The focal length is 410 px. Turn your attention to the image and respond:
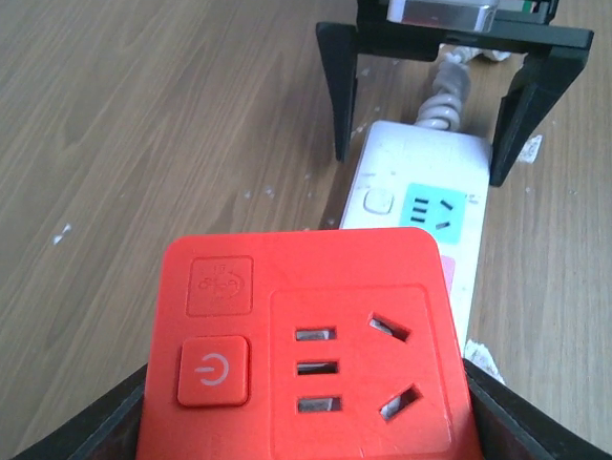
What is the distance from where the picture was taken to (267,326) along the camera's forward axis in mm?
78

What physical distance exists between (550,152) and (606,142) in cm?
3.9

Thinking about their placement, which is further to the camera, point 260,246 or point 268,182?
point 268,182

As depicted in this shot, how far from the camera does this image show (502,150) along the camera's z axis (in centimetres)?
23.4

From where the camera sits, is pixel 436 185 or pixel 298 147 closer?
pixel 436 185

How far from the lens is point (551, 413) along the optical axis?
0.213m

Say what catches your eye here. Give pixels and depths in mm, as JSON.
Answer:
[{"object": "red plug", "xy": [304, 361], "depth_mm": 75}]

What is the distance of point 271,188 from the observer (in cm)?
29.0

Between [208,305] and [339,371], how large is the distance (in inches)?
1.10

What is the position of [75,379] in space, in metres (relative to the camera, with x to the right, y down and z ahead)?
(-0.139, 0.090, 0.244)

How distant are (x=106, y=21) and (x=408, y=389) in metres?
0.435

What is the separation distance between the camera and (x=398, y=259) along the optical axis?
0.276ft

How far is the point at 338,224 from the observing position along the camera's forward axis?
0.273 metres

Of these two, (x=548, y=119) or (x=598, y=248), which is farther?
(x=548, y=119)

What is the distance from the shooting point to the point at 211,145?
12.24 inches

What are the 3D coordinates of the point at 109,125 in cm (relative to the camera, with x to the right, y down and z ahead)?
(-15.7, -8.3, 32.9)

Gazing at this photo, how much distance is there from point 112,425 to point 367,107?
0.288 m

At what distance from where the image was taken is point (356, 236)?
87 mm
